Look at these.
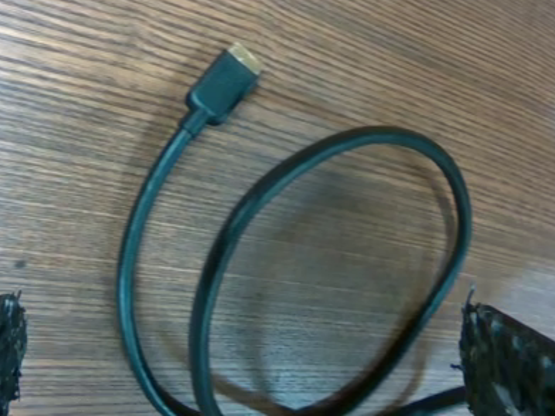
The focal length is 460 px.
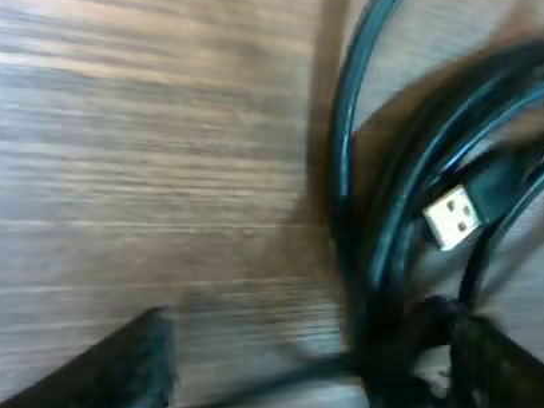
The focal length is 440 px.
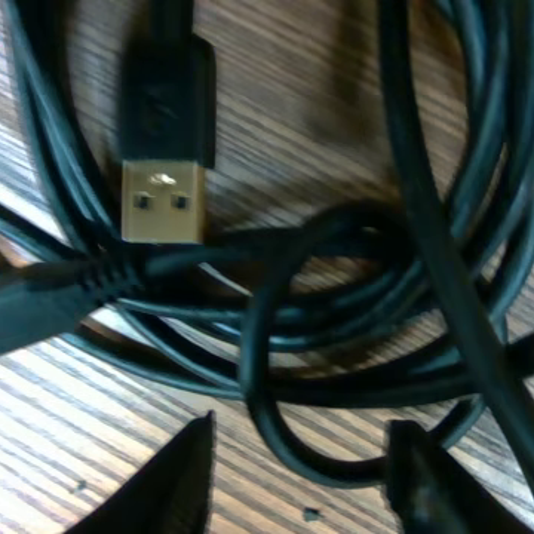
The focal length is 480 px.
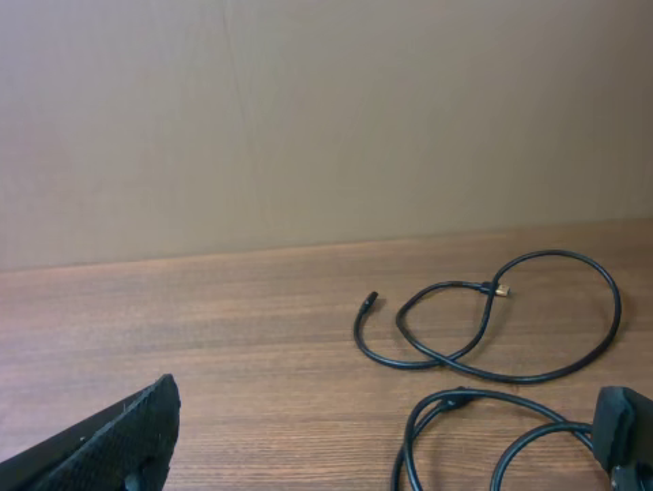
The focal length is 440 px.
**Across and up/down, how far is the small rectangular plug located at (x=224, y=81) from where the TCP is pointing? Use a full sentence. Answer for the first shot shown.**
To line the gripper up with the small rectangular plug located at (x=224, y=81), it should move 0.8 centimetres to the left and 3.0 centimetres up.

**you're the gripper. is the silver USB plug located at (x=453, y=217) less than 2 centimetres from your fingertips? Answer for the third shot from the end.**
no

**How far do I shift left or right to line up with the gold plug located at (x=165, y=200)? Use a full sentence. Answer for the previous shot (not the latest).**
To be in line with the gold plug located at (x=165, y=200), the fingertips should slide 3.0 centimetres to the left.

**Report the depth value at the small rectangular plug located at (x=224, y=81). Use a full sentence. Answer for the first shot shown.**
The depth of the small rectangular plug located at (x=224, y=81) is 14.8 centimetres.

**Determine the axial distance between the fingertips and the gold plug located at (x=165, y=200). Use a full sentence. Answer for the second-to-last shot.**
The remaining forward travel before the fingers are even with the gold plug located at (x=165, y=200) is 2.7 centimetres.

